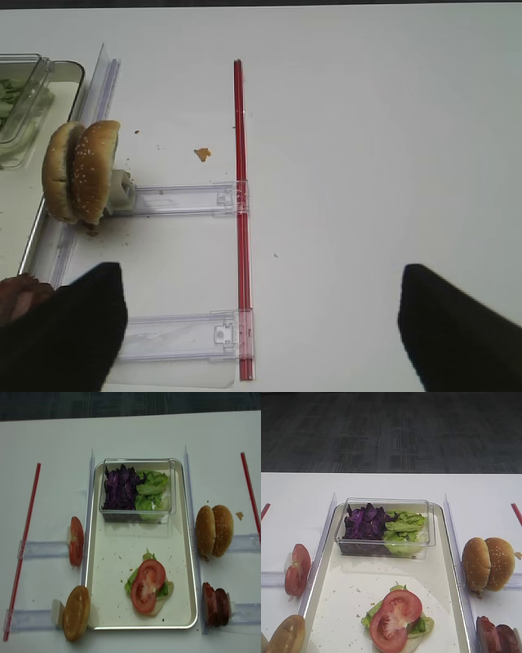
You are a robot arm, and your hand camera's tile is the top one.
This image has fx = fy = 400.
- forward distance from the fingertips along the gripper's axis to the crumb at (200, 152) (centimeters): 33
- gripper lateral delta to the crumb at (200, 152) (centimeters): left: 7
